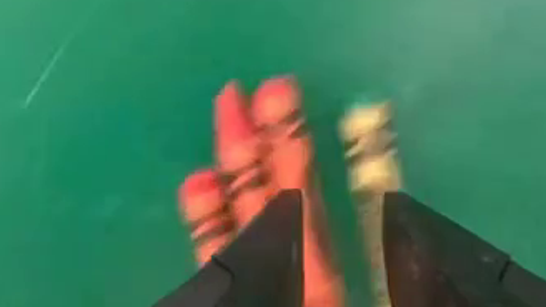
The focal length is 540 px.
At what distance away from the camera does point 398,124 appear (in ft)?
0.42

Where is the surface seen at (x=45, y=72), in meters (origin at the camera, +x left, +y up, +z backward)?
(0.051, 0.018, -0.123)

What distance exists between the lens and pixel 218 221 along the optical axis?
0.13 metres

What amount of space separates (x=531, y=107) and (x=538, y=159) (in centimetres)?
1.3

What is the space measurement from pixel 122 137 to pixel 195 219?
0.03m

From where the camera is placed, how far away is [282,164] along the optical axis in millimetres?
123

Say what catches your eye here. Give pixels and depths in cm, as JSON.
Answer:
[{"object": "red crayons", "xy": [258, 174], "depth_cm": 12.3}]

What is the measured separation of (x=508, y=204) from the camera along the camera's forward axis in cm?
13.4

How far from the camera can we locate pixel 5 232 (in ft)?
0.43

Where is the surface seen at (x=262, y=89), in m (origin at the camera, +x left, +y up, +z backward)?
(0.002, 0.015, -0.123)

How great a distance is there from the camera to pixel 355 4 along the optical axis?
12.3cm

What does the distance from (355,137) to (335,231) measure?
0.078 feet

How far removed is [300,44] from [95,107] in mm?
49

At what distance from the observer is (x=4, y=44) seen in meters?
0.12

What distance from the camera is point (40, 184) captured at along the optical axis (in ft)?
0.42
